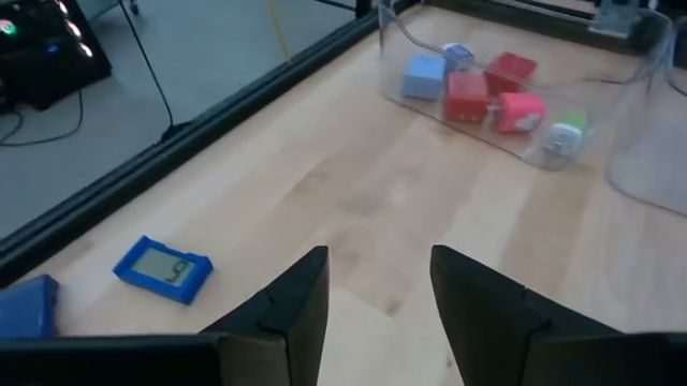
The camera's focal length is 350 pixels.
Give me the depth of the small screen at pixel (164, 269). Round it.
Approximately 0.27 meters.
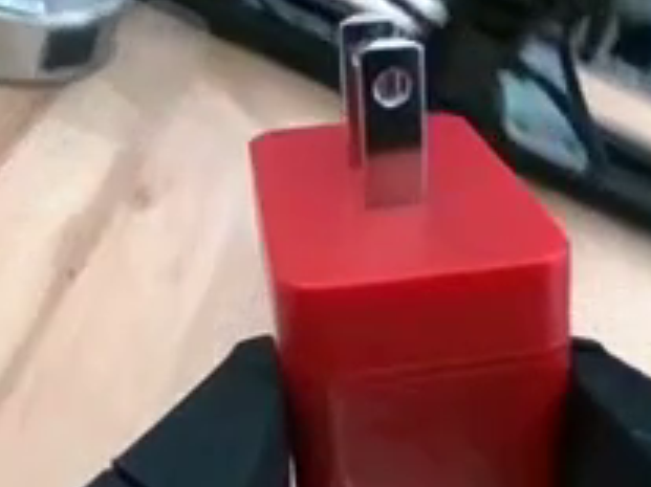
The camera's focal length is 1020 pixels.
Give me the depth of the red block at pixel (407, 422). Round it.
Approximately 0.09 meters.
